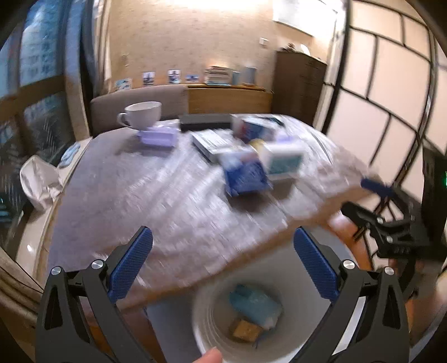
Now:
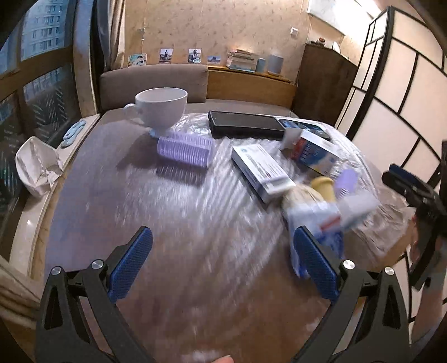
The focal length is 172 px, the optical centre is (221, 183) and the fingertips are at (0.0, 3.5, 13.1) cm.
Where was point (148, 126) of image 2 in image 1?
[134, 129]
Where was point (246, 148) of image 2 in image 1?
[201, 133]
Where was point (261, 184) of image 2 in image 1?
[208, 150]
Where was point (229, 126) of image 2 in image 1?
[192, 124]
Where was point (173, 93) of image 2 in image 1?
[152, 104]
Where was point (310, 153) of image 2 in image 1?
[252, 131]
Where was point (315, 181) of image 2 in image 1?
[249, 144]
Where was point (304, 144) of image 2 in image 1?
[247, 126]
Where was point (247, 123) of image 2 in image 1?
[207, 120]
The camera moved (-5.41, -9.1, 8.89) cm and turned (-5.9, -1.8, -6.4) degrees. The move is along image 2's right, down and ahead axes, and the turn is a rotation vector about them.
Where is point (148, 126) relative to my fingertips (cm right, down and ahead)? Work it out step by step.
In image 1: (134, 129)
Lens distortion: too large to triangulate
Depth ~ 24.4 cm
Right of the camera ~ -11.6 cm
Down from the camera ~ -9.0 cm
Offset = (right, down, depth) - fingertips = (-11.6, -9.0, 24.4) - (0.0, 3.5, 13.1) = (-11.6, -12.5, 11.3) cm
Would closing now pinch that exact spot? no
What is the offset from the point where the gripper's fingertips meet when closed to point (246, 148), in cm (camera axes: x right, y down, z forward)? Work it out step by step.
In image 1: (201, 133)
Lens distortion: too large to triangulate
Depth ~ 24.6 cm
Right of the camera = (x - centre x) * depth / focal length = (246 - 221) * 24.6 / 172 = 3.6 cm
Down from the camera = (y - centre y) * depth / focal length = (148 - 183) * 24.6 / 172 = -5.0 cm
Offset = (right, down, depth) - fingertips = (3.6, -5.0, 24.6) - (0.0, 3.5, 13.1) = (3.6, -8.5, 11.5) cm
Would closing now pinch that exact spot? no
